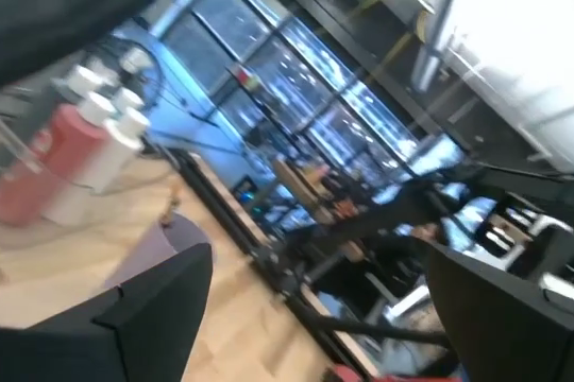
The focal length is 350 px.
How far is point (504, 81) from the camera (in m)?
3.99
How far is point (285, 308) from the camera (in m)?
0.73
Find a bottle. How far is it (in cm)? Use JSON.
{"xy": [69, 141], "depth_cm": 32.8}
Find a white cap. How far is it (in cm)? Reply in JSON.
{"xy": [95, 107], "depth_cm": 33.2}
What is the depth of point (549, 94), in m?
3.57
